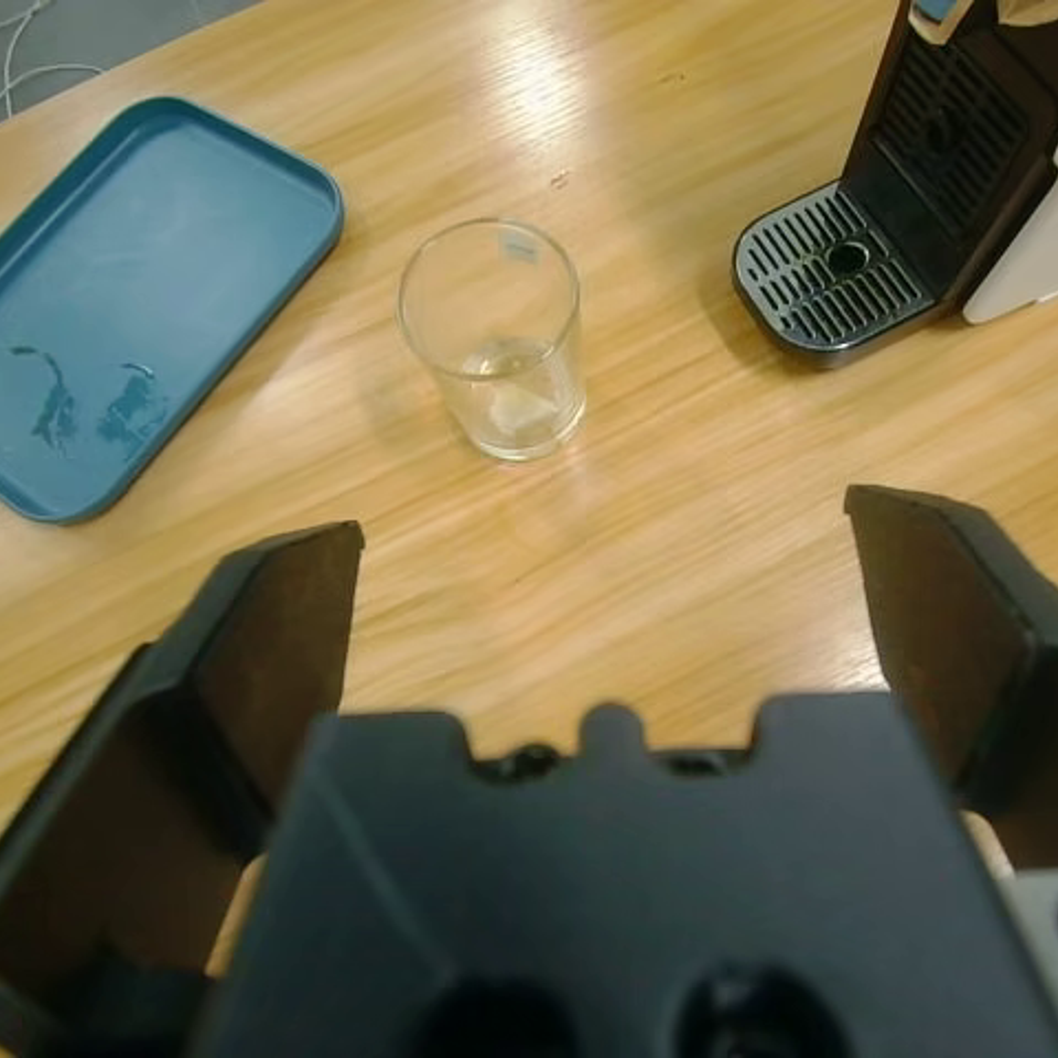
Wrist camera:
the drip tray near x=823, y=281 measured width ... 7 centimetres
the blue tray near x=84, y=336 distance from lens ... 36 centimetres
